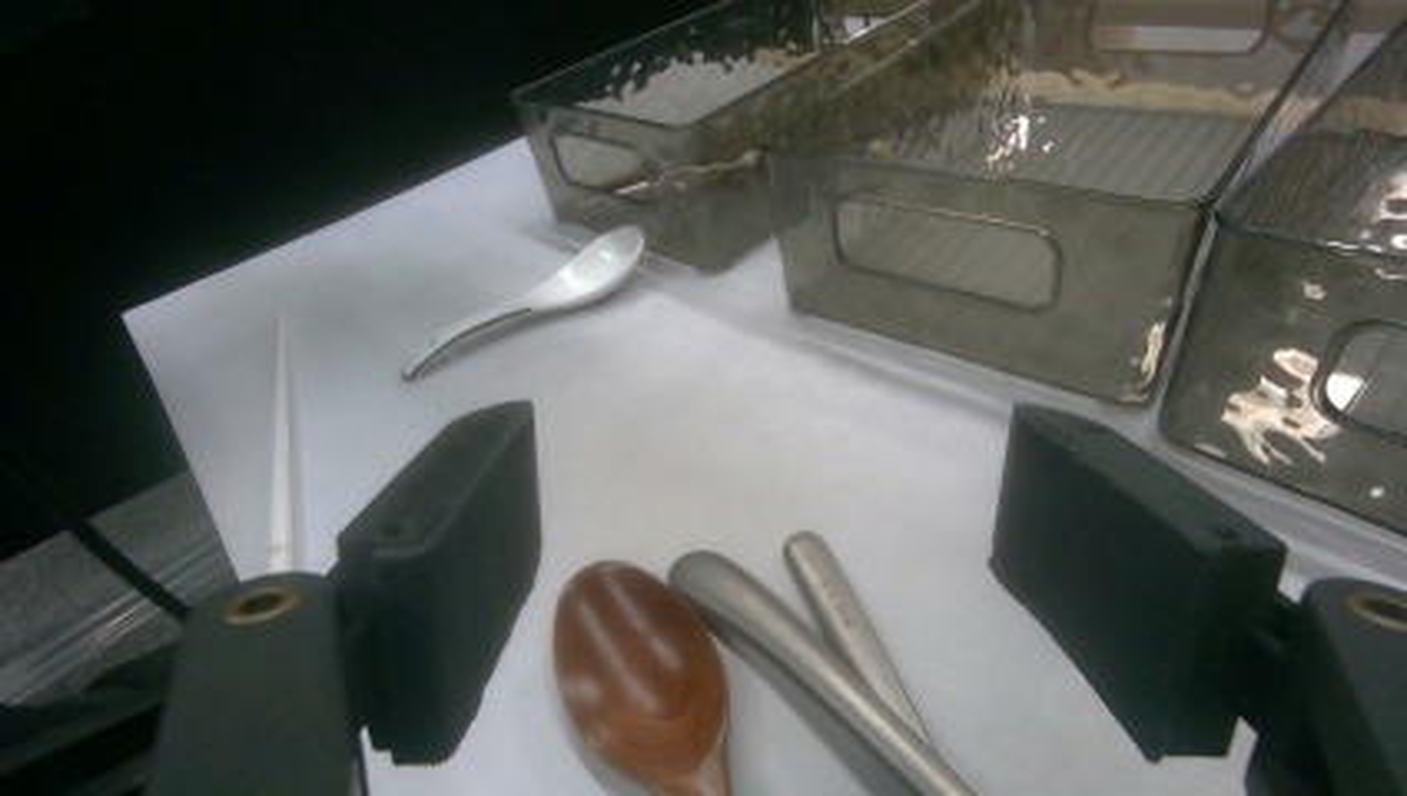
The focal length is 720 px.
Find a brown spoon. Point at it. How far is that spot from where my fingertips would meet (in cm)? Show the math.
Where the fingertips would meet: pixel (759, 440), depth ≈ 11.2 cm
Brown spoon: pixel (642, 678), depth ≈ 18.1 cm
Ahead = object depth − fingertip depth = 18.1 − 11.2 = 6.9 cm
Right of the fingertips ≈ -2.4 cm
Down from the fingertips ≈ 6.4 cm
Straight-line distance = √(ahead² + right² + down²) = √(6.9² + (-2.4)² + 6.4²) = 9.7 cm
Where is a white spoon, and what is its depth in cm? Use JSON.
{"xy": [592, 273], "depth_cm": 36.4}
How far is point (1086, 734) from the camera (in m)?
0.170
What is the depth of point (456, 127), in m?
1.132
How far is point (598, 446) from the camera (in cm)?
28.1
